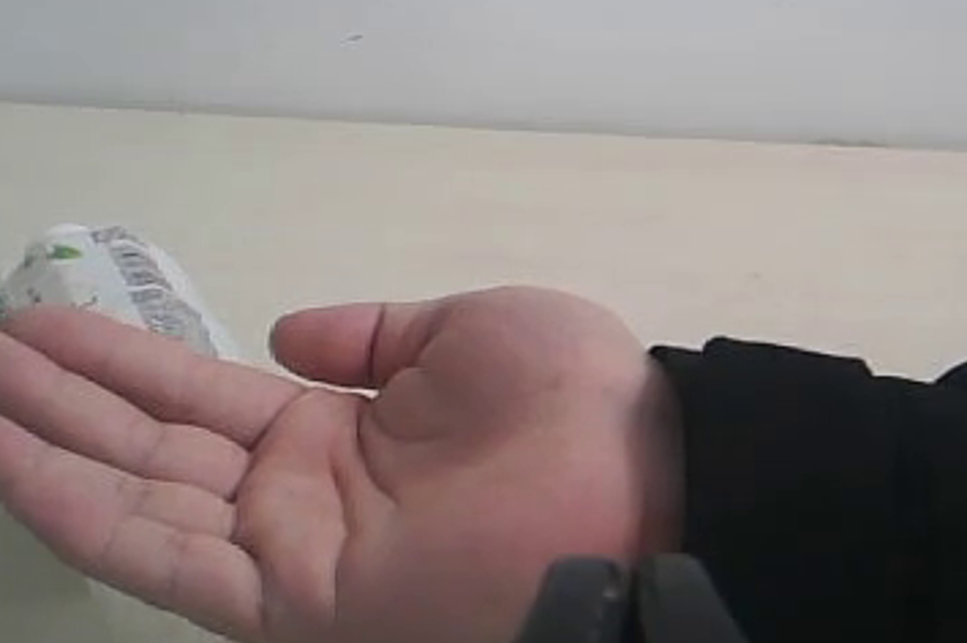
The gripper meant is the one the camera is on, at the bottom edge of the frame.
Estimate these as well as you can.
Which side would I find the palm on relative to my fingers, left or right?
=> left
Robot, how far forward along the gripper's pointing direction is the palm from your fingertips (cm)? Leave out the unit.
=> 13.9
